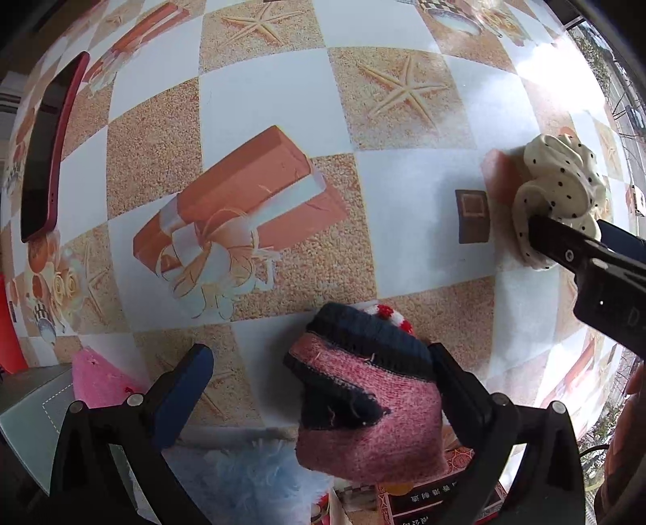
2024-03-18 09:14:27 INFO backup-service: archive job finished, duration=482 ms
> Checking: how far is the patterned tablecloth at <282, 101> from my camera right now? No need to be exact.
89 mm
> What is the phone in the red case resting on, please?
The checkered tablecloth
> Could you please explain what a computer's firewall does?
A firewall monitors network traffic and blocks connections that its rules don't allow.
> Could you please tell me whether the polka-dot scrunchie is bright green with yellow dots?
No, the scrunchie is cream or white with black dots.
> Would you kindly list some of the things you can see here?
Phone, scrunchie, pink and navy knitted item, fluffy blue item, tablecloth, black grippers
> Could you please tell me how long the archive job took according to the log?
The archive job took 482 ms.
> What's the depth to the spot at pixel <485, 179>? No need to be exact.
94 mm
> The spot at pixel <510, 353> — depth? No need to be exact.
110 mm
